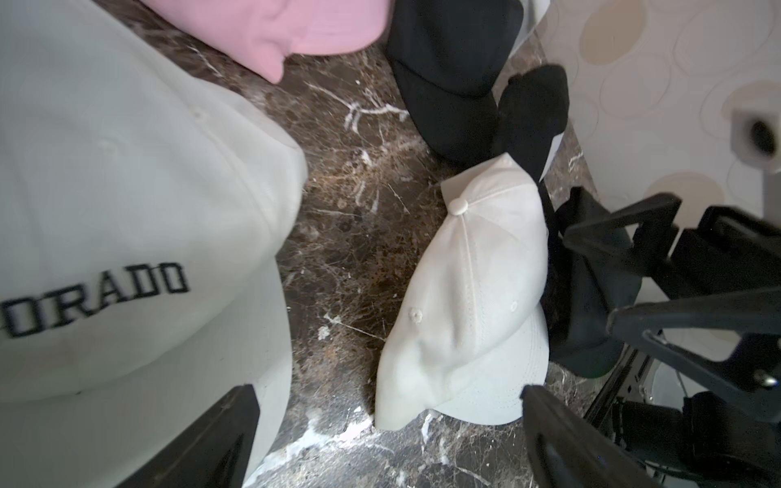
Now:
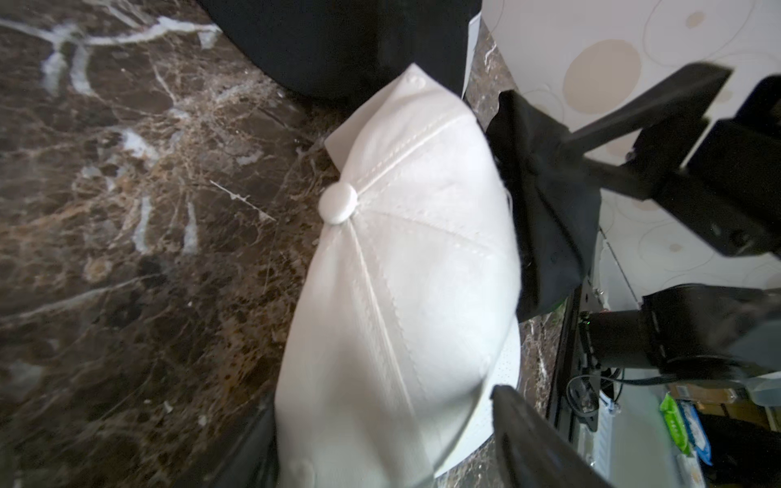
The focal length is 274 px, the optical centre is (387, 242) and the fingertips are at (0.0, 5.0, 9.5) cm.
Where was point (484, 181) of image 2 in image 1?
[533, 216]
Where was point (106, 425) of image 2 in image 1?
[329, 268]
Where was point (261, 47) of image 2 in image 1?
[426, 126]
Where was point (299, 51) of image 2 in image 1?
[445, 132]
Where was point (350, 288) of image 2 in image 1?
[457, 242]
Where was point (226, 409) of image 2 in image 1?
[368, 292]
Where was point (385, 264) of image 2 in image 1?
[475, 237]
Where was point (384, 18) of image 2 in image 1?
[501, 126]
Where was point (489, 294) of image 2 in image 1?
[524, 267]
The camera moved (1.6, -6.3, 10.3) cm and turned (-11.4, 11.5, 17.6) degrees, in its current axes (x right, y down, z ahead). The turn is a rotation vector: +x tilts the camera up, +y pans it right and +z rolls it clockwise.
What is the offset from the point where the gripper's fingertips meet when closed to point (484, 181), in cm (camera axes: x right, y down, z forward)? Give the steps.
In image 1: (533, 216)
Lens distortion: small
Without the rotation = (533, 216) rotated by (11.4, -11.5, -17.6) degrees = (453, 130)
Disparity in y = 130 - 181 = -51 px
Pixels from centre = 130 - 242 = -112 px
Depth = (focal length * move down - pixels from centre * move ahead) / disparity = (274 * (-6.3) - (-112) * 10.3) / (-51) = (-1726.2 - (-1153.6)) / (-51) = -572.6 / (-51) = 11.2 cm
Right of the camera = (x - centre x) * depth / focal length = (484 - 387) * 11.2 / 274 = 4.0 cm
Down from the camera = (y - centre y) * depth / focal length = (181 - 242) * 11.2 / 274 = -2.5 cm
From the fingertips = (right, down, depth) - fingertips = (4.0, -2.5, 11.2) - (0.0, 5.0, 9.5) = (4.0, -7.5, 1.7) cm
Would closing now pinch that exact spot? no
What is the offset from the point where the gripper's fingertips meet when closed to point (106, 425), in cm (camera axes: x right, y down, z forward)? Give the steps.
In image 1: (329, 268)
Lens distortion: small
Without the rotation = (329, 268) rotated by (11.4, -11.5, -17.6) degrees = (272, 240)
Disparity in y = 240 - 425 = -185 px
Pixels from centre = 240 - 242 = -2 px
Depth = (focal length * move down - pixels from centre * move ahead) / disparity = (274 * (-6.3) - (-2) * 10.3) / (-185) = (-1726.2 - (-20.6)) / (-185) = -1705.6 / (-185) = 9.2 cm
Right of the camera ≈ -9.5 cm
Down from the camera ≈ 5.8 cm
From the fingertips = (right, down, depth) - fingertips = (-9.5, 5.8, 9.2) - (0.0, 5.0, 9.5) = (-9.5, 0.8, -0.3) cm
Would closing now pinch that exact spot? no
